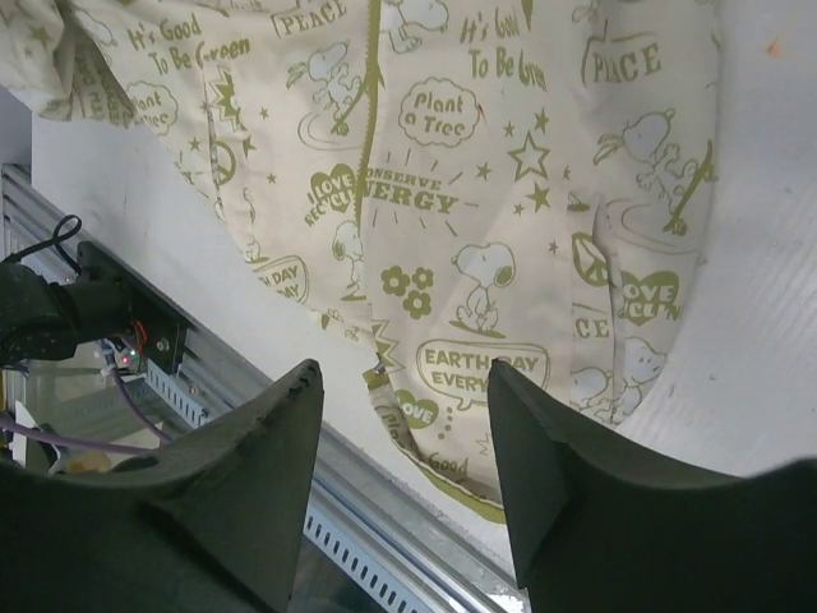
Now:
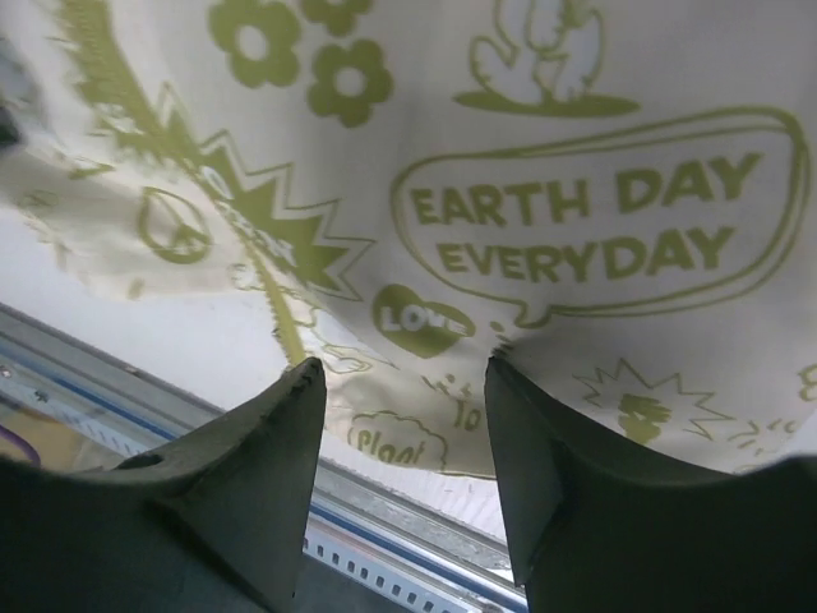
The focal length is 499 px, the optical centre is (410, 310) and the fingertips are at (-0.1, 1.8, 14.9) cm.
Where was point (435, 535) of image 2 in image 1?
[457, 559]
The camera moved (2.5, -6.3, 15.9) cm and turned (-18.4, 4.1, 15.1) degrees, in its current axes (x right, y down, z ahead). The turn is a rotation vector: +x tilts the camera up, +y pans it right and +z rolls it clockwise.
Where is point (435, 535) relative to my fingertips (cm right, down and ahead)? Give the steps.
Same point in image 1: (457, 559)
Lens distortion: small
With the camera's turn undone = (457, 559) rotated by (18.4, -4.1, -15.1) degrees = (456, 368)
Shift in y = 368 - 535 = -167 px
Pixels from centre = 368 - 310 = 58 px
Depth = (focal length × move down - pixels from centre × move ahead) / shift = (499 × (-6.3) - 58 × 15.9) / (-167) = (-3143.7 - 922.2) / (-167) = -4065.9 / (-167) = 24.3 cm
Right of the camera ≈ 1.3 cm
Down from the camera ≈ 11.1 cm
Offset = (right, down, depth) - fingertips = (1.3, 11.1, 24.3) - (-0.1, 1.8, 14.9) = (1.4, 9.3, 9.4) cm
Between the fingers? no
